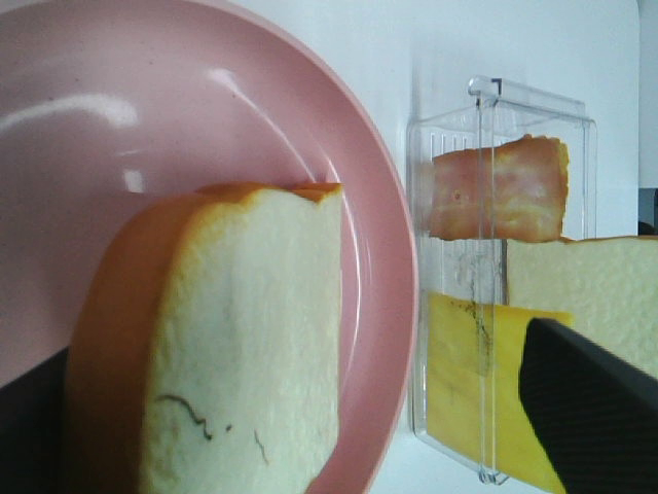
**Question:** How far to the side of the end effector does the bread slice seen at [601, 280] lie? I need it in millimeters.
**Answer:** Right by 165 millimetres.

**Question:** You're looking through the wrist camera. How would you move to aim straight at the bacon seen at [524, 205]? I need it in millimeters.
**Answer:** Right by 86 millimetres, then up by 3 millimetres.

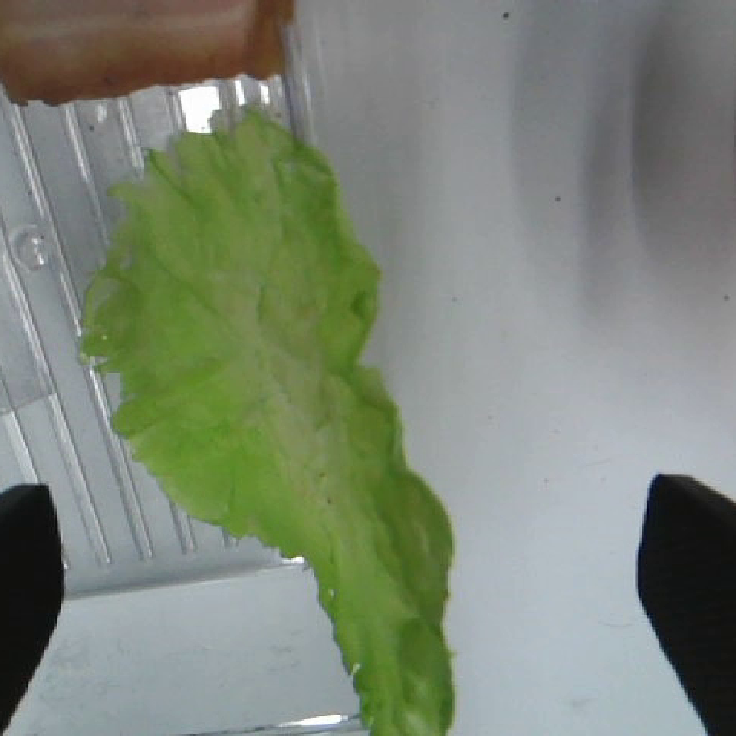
**Question:** How far to the side of the end effector does the bacon seen at [54, 52] lie? I need it in millimeters.
**Answer:** Left by 55 millimetres.

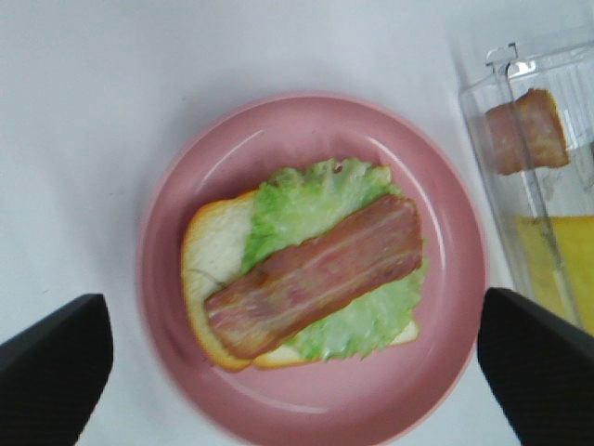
**Question:** How far to the side of the end effector does the bread slice seen at [217, 231] lie? I need it in millimeters.
**Answer:** Left by 40 millimetres.

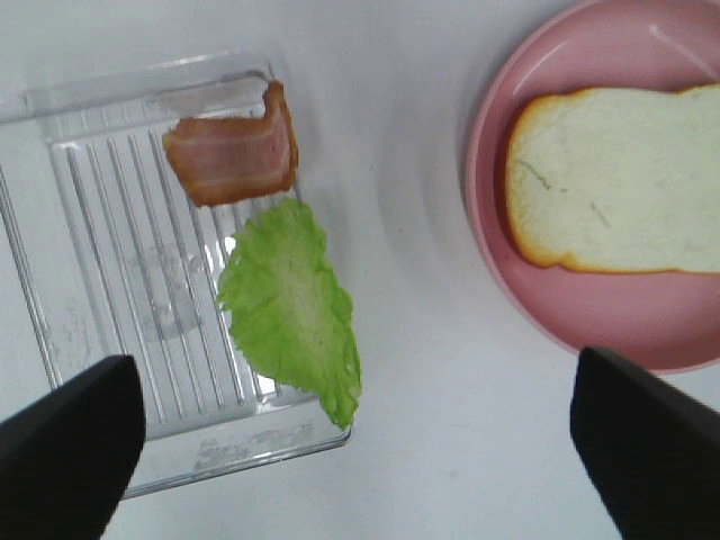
**Question:** How far to the side of the end effector does the bread slice seen at [613, 168] lie? I need it in millimeters.
**Answer:** Right by 139 millimetres.

